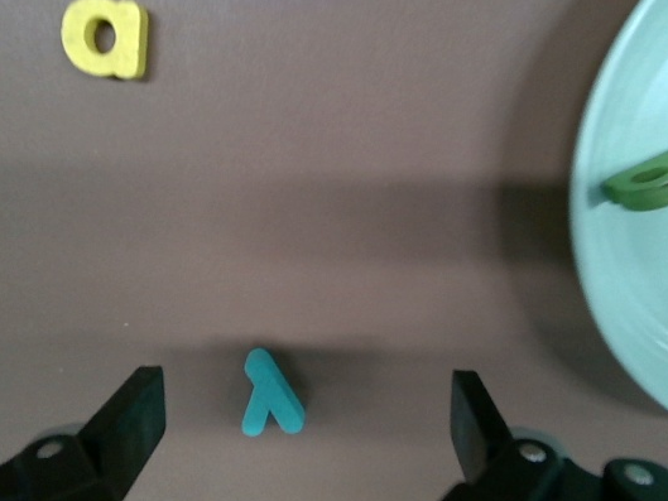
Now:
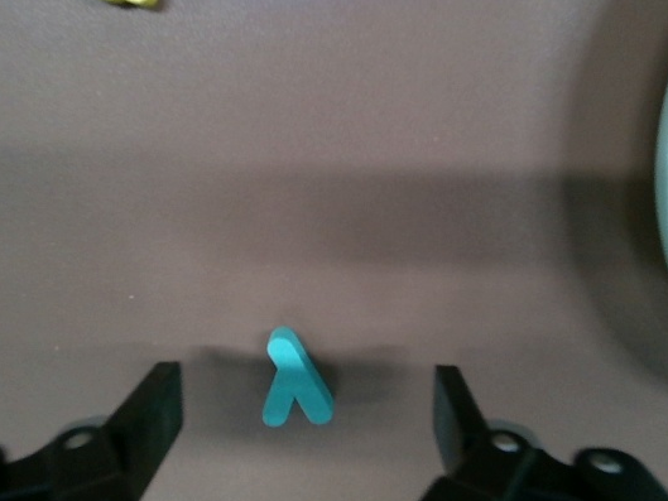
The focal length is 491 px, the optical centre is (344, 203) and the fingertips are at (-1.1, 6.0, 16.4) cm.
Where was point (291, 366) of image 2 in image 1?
[266, 383]
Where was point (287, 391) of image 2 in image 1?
[262, 405]
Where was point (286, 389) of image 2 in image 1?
[261, 403]
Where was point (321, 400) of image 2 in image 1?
[293, 412]
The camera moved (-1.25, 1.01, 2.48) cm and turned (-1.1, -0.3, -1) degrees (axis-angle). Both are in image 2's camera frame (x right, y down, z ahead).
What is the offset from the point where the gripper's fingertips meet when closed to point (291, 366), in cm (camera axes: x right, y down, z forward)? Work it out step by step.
Same point in image 1: (266, 383)
Lens distortion: small
Without the rotation = (266, 383) rotated by (1.1, 0.3, 1) degrees = (266, 371)
Disparity in x = 266 - 291 = -25 px
Pixels from centre = 266 - 344 = -78 px
Depth = (focal length · move right - pixels from centre · move ahead) / disparity = (491 · (-1.25) - (-78) · 2.48) / (-25) = (-613.75 - (-193.44)) / (-25) = -420.31 / (-25) = 16.8 cm
Right of the camera = (x - centre x) · depth / focal length = (291 - 344) · 16.8 / 491 = -1.8 cm
Down from the camera = (y - centre y) · depth / focal length = (366 - 203) · 16.8 / 491 = 5.6 cm
From the fingertips = (right, down, depth) - fingertips = (-1.8, 5.6, 16.8) - (-1.1, 6.0, 16.4) = (-0.7, -0.4, 0.4) cm
Between the fingers? yes
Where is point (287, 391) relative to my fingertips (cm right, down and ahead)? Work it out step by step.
Same point in image 1: (262, 405)
Lens distortion: small
Without the rotation = (262, 405) rotated by (1.1, 0.3, 1) degrees = (262, 392)
Disparity in x = 262 - 287 = -25 px
Pixels from centre = 262 - 344 = -82 px
Depth = (focal length · move right - pixels from centre · move ahead) / disparity = (491 · (-1.25) - (-82) · 2.48) / (-25) = (-613.75 - (-203.36)) / (-25) = -410.39 / (-25) = 16.4 cm
Right of the camera = (x - centre x) · depth / focal length = (287 - 344) · 16.4 / 491 = -1.9 cm
Down from the camera = (y - centre y) · depth / focal length = (391 - 203) · 16.4 / 491 = 6.3 cm
From the fingertips = (right, down, depth) - fingertips = (-1.9, 6.3, 16.4) - (-1.1, 6.0, 16.4) = (-0.8, 0.3, 0.0) cm
Between the fingers? yes
